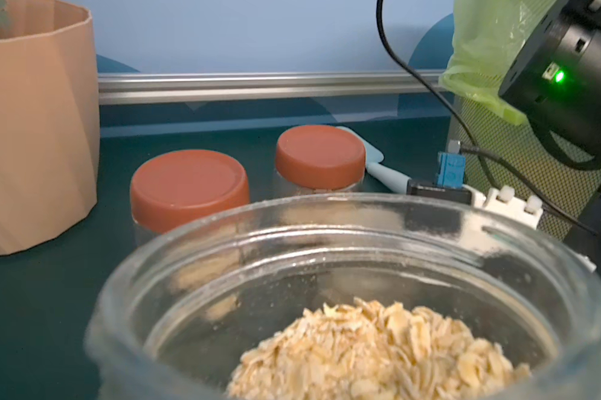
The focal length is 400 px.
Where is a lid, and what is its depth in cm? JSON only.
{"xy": [320, 160], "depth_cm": 31.2}
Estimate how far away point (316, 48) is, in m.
0.625
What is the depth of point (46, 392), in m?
0.255
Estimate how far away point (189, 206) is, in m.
0.247
